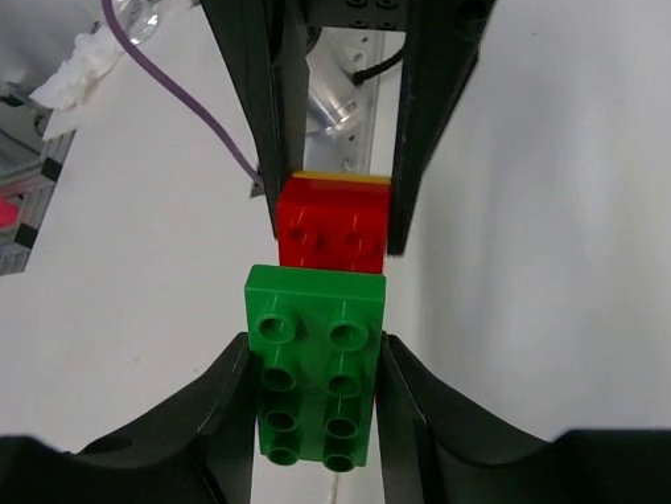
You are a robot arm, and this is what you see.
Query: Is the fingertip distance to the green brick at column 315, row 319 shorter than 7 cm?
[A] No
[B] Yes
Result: B
